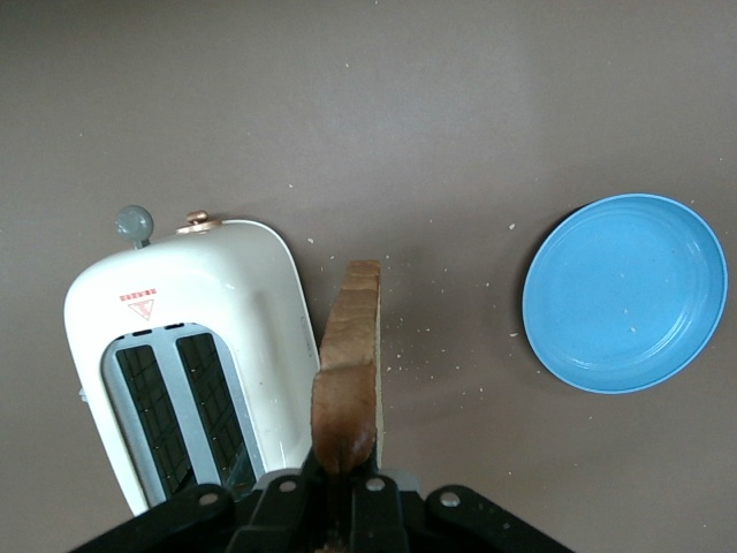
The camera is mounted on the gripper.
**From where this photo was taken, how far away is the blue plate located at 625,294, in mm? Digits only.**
444

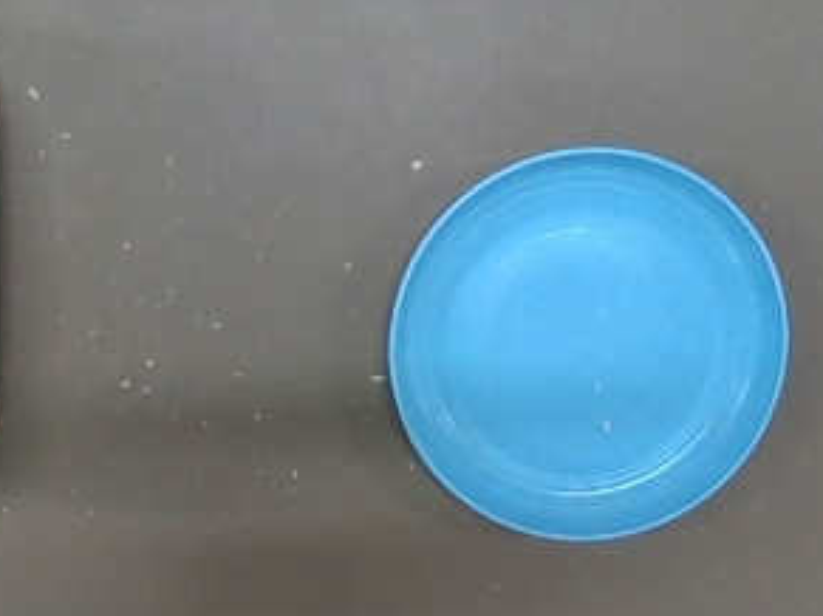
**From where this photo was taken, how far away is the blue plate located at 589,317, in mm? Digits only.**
560

